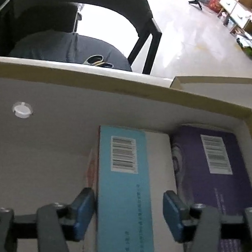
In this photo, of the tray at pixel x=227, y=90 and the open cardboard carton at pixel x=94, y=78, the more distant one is the tray.
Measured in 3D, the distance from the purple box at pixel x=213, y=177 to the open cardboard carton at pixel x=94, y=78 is 12.1cm.
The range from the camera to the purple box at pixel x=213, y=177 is 18.9cm.
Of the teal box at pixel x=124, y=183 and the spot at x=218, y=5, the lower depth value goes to the teal box at pixel x=124, y=183.
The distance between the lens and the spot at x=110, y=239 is 14.1cm.
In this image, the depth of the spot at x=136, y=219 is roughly 15.4cm.
